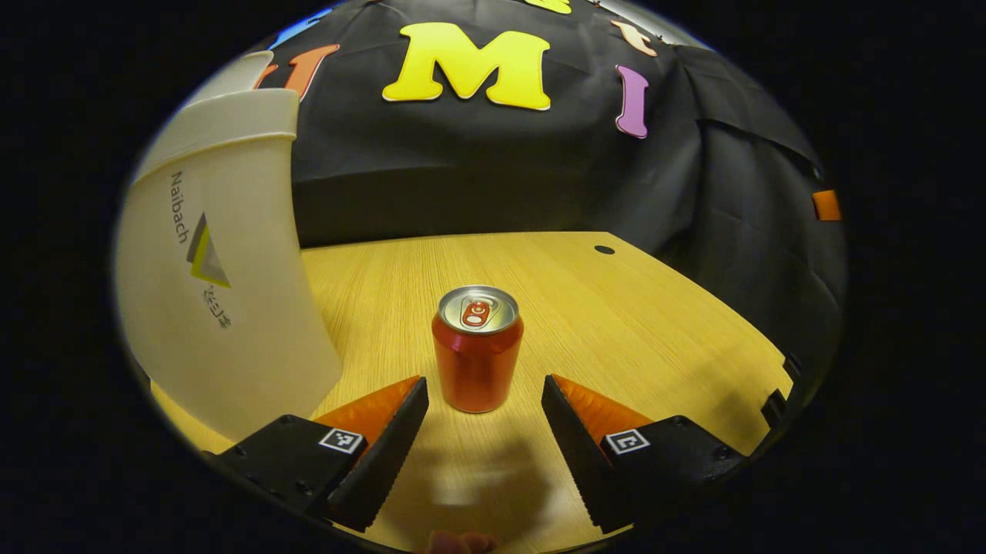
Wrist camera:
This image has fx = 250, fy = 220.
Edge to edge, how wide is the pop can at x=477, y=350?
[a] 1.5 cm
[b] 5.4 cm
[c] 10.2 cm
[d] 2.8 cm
b
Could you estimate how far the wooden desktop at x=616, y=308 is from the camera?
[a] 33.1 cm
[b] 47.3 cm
a
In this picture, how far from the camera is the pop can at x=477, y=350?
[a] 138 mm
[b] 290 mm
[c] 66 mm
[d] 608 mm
a
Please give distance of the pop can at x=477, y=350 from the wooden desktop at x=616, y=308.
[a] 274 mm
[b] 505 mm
a
